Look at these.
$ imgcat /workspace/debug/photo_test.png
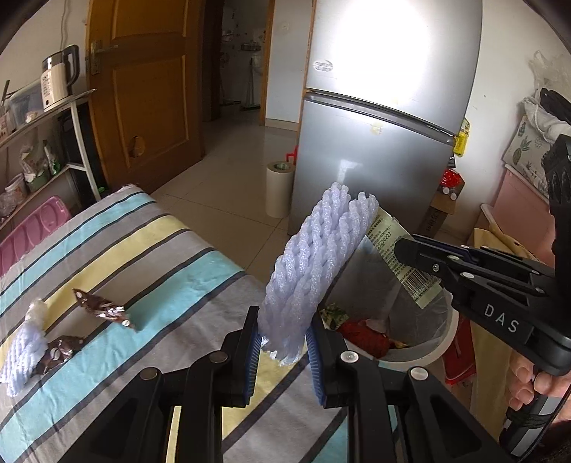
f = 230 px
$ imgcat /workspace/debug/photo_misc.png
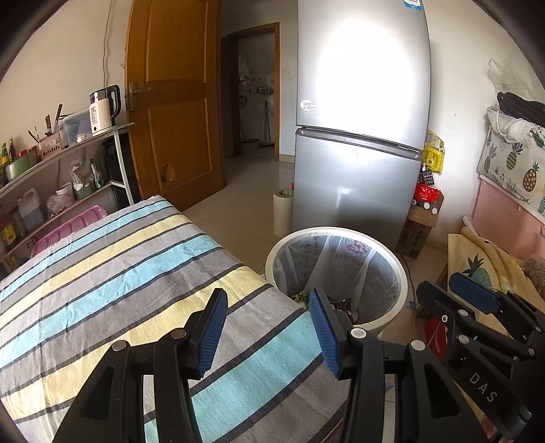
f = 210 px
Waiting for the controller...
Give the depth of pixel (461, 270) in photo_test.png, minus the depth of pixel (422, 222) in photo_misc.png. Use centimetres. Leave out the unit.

-76.8

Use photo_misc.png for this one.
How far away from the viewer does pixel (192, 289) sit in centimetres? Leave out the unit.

23.7

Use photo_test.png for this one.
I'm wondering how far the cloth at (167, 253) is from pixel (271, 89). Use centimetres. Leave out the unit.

252.0

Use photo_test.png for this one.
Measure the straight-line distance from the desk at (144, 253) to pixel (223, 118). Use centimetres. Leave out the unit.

298.8

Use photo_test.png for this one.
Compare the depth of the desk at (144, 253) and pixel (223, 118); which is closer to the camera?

desk at (144, 253)

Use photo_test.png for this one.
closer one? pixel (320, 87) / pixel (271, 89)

pixel (320, 87)

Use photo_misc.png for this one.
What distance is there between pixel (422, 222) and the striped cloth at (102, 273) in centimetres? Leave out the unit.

122.4

